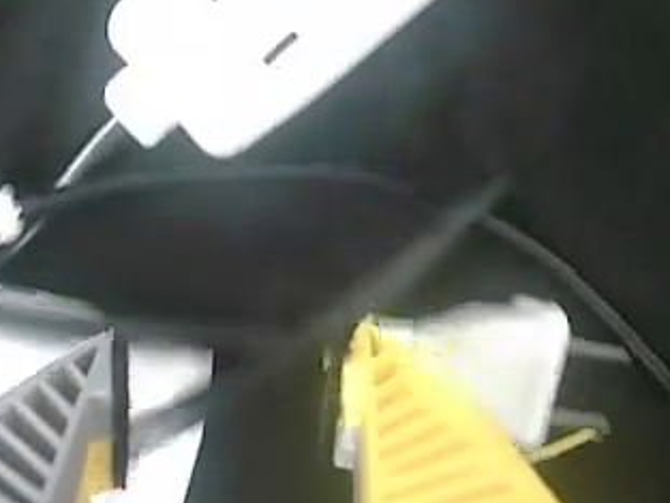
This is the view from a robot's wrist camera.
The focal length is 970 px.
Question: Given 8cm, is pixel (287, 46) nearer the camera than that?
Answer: No.

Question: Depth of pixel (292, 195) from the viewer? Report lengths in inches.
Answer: About 6.2in.

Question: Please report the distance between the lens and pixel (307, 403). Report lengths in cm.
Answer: About 16.5cm.

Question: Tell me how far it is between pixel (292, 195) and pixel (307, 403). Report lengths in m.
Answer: About 0.035m.

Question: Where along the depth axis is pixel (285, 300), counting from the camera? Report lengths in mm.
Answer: About 161mm.

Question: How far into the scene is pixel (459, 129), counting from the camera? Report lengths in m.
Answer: About 0.160m.

